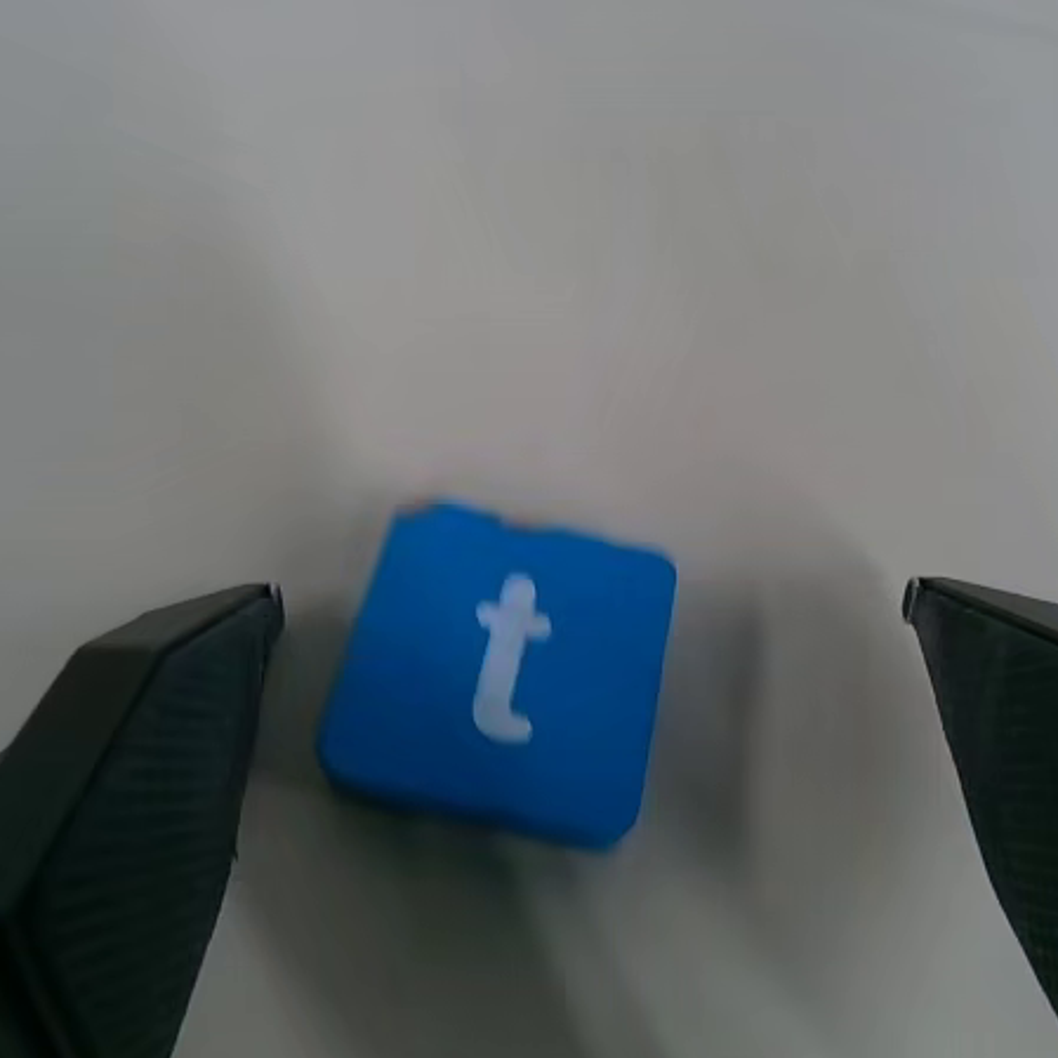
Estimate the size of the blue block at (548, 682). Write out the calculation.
Real size ≈ 3.3 cm
Edges: (353, 637), (656, 707)
Size in the image = √((656 − 353)² + (707 − 637)²) = 311 px
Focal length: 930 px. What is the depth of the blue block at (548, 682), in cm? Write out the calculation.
Distance = focal length × real size ÷ size in the image = 930 × 3.3 ÷ 311 = 9.9 cm
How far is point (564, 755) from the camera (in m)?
0.093
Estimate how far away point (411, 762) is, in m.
0.092
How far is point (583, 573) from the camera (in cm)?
10.3
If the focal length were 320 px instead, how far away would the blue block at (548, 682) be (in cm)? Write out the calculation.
Distance = focal length × real size ÷ size in the image = 320 × 3.3 ÷ 311 = 3.4 cm
